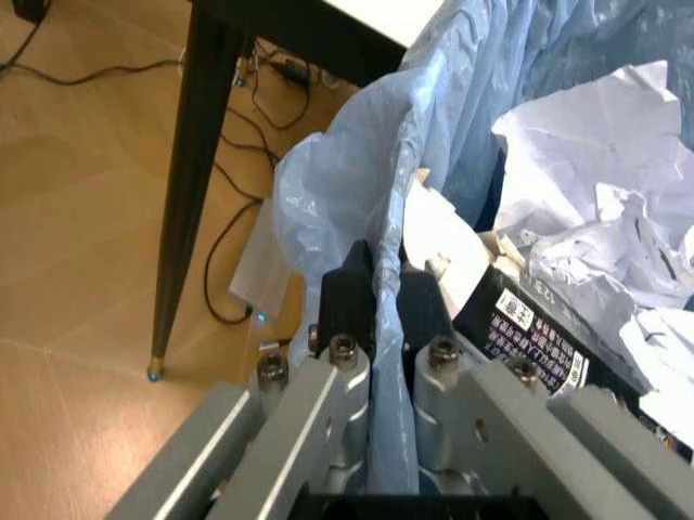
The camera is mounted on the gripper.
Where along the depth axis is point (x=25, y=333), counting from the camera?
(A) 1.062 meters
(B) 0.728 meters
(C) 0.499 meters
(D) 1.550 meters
B
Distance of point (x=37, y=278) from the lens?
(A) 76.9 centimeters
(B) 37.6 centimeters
A
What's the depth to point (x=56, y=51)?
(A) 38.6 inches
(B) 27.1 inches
A
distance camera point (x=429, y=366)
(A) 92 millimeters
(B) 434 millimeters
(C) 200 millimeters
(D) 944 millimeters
A
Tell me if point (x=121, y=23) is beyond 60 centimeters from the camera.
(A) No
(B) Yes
B
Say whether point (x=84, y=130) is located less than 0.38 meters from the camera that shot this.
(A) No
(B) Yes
A
